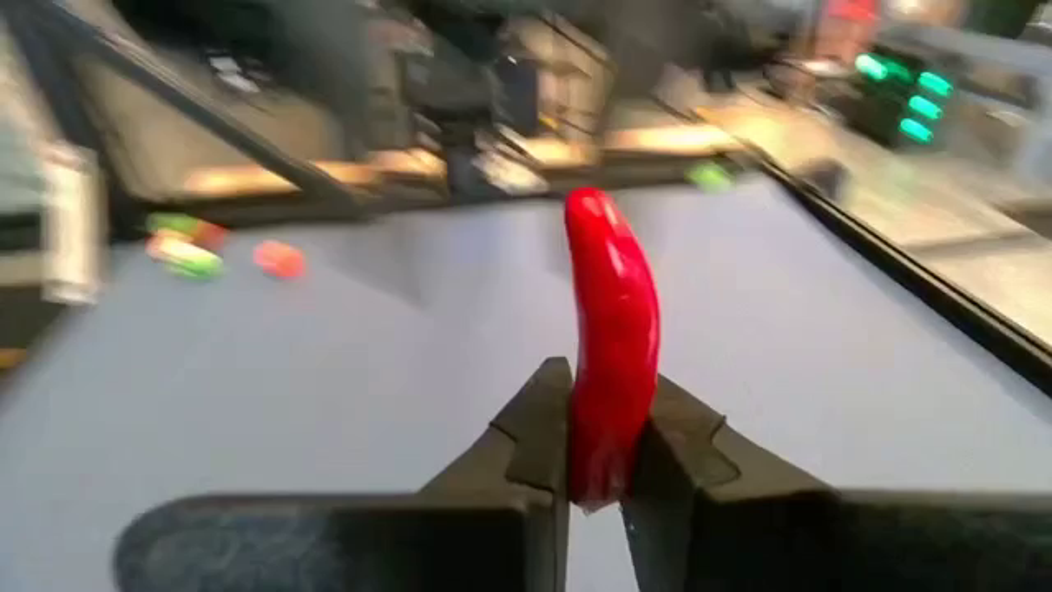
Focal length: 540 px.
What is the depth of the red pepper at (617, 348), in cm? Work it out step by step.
True span ≈ 1.2 cm
Edge pixels: (579, 349), (658, 348)
Apparent span = √((658 - 579)² + (349 - 348)²) = 79 px
Distance from the camera = focal length × true span / apparent span = 540 × 1.2 / 79 = 8.2 cm
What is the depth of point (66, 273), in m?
0.481
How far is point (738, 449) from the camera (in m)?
0.067
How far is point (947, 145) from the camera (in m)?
3.068
